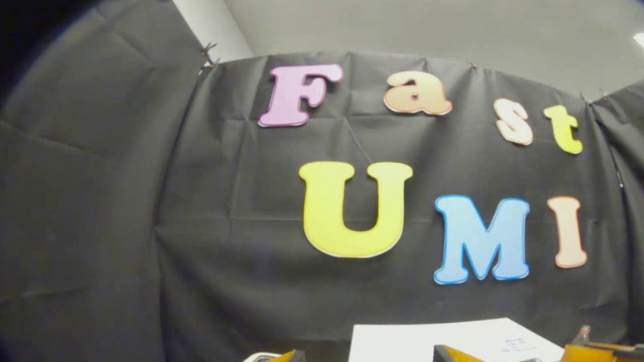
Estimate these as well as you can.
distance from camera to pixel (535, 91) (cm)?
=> About 89.7 cm.
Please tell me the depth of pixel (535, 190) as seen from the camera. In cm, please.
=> About 74.0 cm.
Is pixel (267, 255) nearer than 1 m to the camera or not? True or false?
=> True.
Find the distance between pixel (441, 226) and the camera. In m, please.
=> About 0.746 m.
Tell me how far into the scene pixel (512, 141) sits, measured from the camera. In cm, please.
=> About 81.7 cm.
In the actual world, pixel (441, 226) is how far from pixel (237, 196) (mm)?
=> About 656 mm.
